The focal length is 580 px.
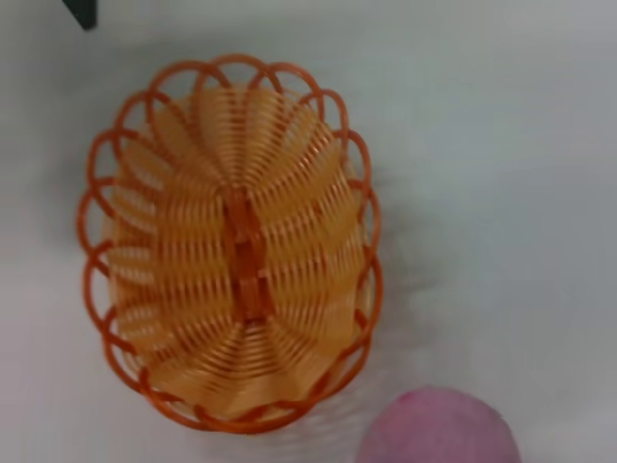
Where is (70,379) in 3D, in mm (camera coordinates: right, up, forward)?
(-105, -63, 255)

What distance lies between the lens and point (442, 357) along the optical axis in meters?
0.250

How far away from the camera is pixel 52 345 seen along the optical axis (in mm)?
263

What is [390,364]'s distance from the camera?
25.0 cm

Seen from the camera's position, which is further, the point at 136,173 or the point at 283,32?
the point at 283,32

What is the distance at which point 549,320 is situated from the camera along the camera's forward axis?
256mm

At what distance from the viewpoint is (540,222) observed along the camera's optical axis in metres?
0.280

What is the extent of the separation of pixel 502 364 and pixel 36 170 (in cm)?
25.2

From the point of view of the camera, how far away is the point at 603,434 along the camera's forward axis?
0.231m

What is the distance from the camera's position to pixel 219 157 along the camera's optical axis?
0.294 m

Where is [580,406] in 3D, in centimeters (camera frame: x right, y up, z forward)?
(10.7, -7.0, 23.7)

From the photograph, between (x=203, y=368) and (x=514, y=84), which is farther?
(x=514, y=84)

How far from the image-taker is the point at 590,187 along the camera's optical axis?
288 millimetres

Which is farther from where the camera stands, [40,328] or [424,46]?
[424,46]

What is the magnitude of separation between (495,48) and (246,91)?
0.494 ft

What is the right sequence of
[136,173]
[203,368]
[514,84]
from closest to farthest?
1. [203,368]
2. [136,173]
3. [514,84]

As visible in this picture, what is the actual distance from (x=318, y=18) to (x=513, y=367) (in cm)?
23.4

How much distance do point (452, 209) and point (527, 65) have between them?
10.8 centimetres

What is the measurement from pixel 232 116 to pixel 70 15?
16.0 cm

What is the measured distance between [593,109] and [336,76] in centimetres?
13.9

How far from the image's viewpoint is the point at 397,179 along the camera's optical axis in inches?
11.70

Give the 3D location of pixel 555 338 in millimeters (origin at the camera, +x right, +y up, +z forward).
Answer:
(103, -45, 252)

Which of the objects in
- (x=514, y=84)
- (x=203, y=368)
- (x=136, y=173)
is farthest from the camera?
(x=514, y=84)
